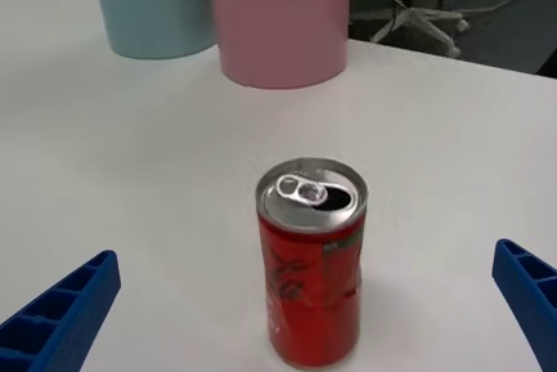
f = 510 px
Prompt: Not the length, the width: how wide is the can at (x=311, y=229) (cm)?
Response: Close to 4.4 cm.

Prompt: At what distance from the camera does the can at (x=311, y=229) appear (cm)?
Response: Approximately 21.5 cm.

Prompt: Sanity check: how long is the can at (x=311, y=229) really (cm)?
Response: Approximately 10.9 cm.

